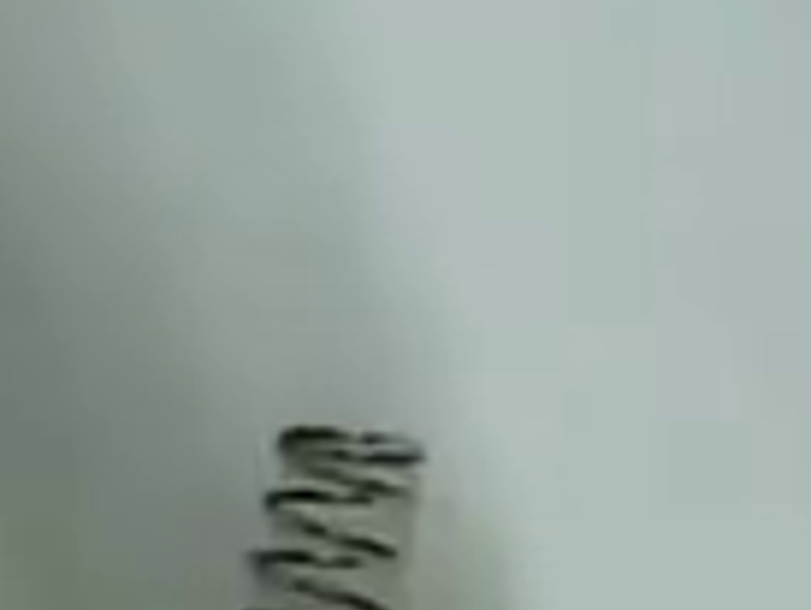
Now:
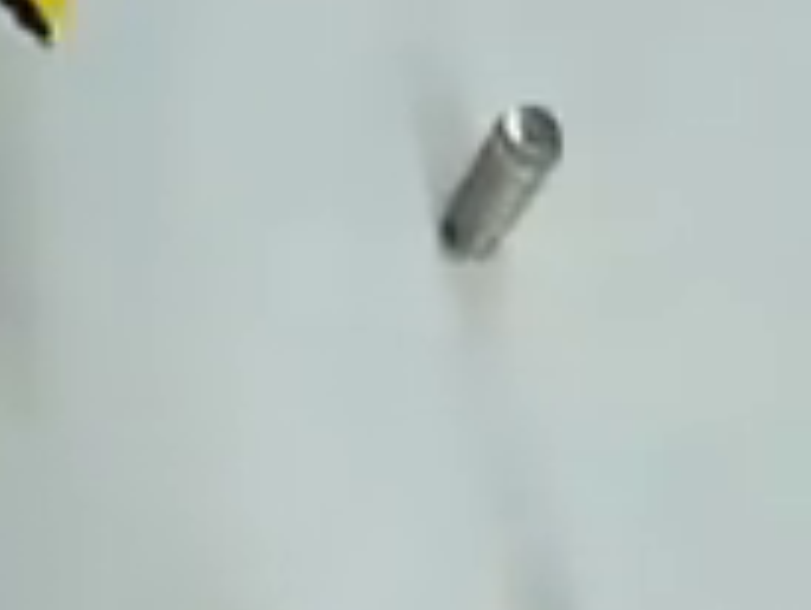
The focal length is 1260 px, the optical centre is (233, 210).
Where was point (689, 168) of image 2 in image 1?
out of view
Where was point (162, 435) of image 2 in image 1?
out of view
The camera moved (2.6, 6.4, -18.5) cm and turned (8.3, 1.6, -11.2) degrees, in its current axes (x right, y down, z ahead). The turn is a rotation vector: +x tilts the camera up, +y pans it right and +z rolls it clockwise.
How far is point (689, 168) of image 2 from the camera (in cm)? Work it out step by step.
In image 1: out of view, so can't triangulate
Depth by eye ≈ 31.8 cm
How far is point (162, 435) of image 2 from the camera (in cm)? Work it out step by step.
In image 1: out of view, so can't triangulate
Depth by eye ≈ 27.9 cm
